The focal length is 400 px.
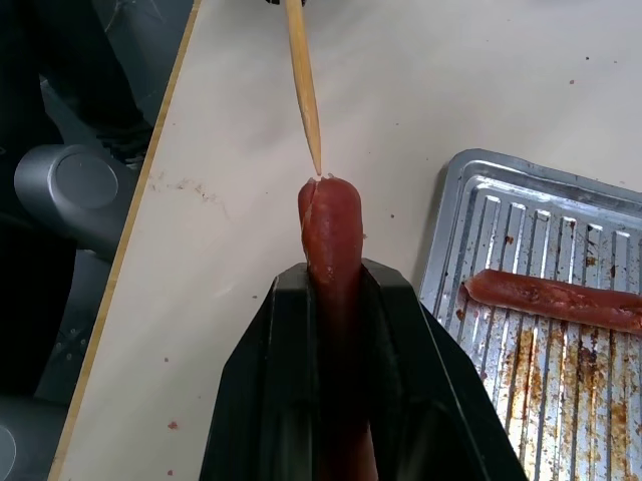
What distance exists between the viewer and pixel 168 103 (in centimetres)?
25.4

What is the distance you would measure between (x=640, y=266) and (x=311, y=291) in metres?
0.191

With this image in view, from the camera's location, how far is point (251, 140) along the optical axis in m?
0.238

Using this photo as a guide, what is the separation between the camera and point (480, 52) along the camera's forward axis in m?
0.259

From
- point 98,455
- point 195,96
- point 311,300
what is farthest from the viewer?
point 195,96

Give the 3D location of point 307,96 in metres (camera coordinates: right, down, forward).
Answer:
(-0.002, -0.039, 0.110)

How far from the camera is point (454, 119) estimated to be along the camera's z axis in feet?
0.775

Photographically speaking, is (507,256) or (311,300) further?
(507,256)

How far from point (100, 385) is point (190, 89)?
18.3 cm

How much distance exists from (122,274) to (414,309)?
0.591 feet

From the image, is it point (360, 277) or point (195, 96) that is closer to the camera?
point (360, 277)

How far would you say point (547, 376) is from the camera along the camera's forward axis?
17.5 centimetres

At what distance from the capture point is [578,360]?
177 mm

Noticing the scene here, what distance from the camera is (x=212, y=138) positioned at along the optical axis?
24.1 cm

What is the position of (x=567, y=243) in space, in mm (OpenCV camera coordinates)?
(126, 2, 195)

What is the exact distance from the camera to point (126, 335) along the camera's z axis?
193 millimetres

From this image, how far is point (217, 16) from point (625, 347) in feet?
1.048
